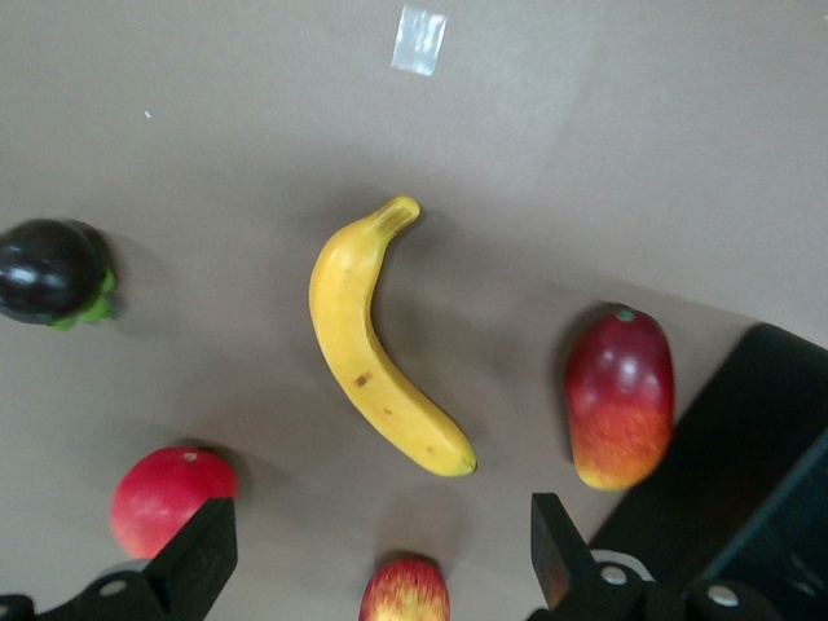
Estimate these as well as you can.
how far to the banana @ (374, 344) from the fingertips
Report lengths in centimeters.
15.4 centimeters.
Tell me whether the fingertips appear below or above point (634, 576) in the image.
Above.
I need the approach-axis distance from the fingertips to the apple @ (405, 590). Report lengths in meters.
0.182 meters.
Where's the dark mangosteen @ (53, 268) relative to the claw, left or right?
Left.
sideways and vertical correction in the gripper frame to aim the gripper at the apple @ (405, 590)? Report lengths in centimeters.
Right by 0.1 centimeters, down by 15.2 centimeters.
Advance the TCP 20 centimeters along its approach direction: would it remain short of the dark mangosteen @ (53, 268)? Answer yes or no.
No.
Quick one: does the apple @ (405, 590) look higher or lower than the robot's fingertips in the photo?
Lower.
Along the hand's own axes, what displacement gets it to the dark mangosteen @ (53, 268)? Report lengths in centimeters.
Left by 19.4 centimeters, up by 7.9 centimeters, forward by 12.1 centimeters.
